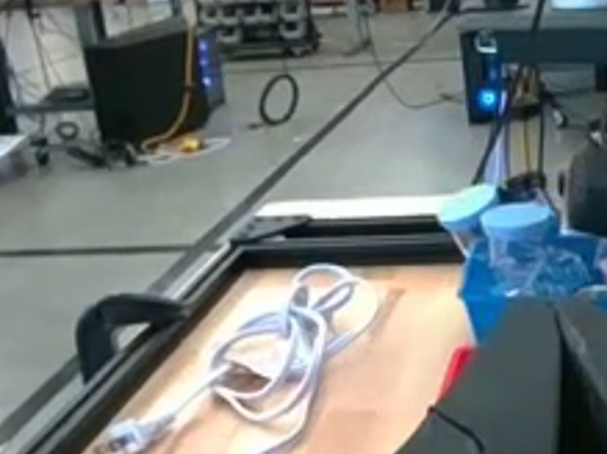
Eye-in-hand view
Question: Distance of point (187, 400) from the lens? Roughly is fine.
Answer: Approximately 0.59 m

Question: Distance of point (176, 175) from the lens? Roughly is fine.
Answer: Approximately 4.06 m

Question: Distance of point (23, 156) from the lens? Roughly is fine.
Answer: Approximately 4.50 m

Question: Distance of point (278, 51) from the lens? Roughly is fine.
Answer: Approximately 5.51 m

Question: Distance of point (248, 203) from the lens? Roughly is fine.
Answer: Approximately 3.59 m

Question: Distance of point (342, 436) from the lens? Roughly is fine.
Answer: Approximately 0.54 m

